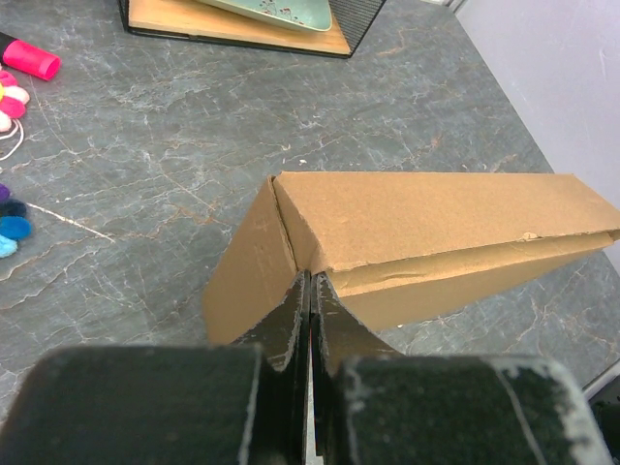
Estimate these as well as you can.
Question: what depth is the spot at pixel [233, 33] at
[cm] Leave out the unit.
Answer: 44.6

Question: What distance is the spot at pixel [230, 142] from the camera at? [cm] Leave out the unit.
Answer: 39.2

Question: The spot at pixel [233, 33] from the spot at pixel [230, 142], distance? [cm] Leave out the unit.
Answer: 15.3

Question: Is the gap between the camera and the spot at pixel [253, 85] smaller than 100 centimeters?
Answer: yep

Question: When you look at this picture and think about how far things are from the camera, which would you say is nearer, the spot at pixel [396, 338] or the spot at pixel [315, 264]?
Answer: spot at pixel [315, 264]

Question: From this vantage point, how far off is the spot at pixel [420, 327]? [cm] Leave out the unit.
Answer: 39.4

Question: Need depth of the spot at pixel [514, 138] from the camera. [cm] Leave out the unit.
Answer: 65.8

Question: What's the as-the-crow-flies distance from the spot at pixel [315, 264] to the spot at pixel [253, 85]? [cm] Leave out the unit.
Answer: 35.9

